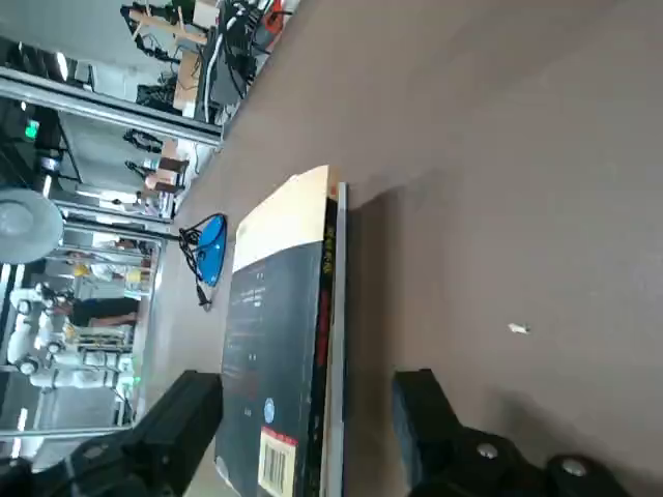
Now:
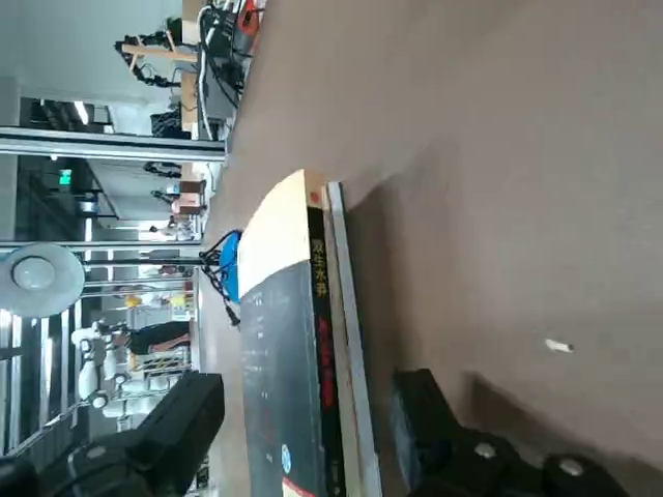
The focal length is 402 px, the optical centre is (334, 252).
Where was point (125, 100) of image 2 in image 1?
[113, 64]
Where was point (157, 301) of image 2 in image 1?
[109, 274]
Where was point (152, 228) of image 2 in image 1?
[115, 200]
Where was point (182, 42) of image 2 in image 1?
[192, 22]
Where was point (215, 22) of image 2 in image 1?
[239, 13]
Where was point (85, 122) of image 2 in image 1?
[64, 77]
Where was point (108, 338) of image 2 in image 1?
[49, 303]
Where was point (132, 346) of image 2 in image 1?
[72, 316]
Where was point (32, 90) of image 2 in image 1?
[12, 32]
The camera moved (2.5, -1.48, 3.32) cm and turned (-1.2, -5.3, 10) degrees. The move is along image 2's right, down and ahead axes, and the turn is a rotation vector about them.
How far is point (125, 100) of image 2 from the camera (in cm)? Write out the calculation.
In image 1: (113, 64)
Lens distortion: small
Corrected for the turn = (113, 64) rotated by (1.2, 5.3, -10) degrees = (129, 100)
Disparity in x = 129 − 125 = 4 px, too small to triangulate
Depth by eye ≈ 527.4 cm
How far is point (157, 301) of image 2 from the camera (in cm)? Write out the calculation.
In image 1: (109, 274)
Lens distortion: small
Corrected for the turn = (109, 274) rotated by (1.2, 5.3, -10) degrees = (162, 299)
Disparity in x = 162 − 157 = 5 px, too small to triangulate
Depth by eye ≈ 482.4 cm
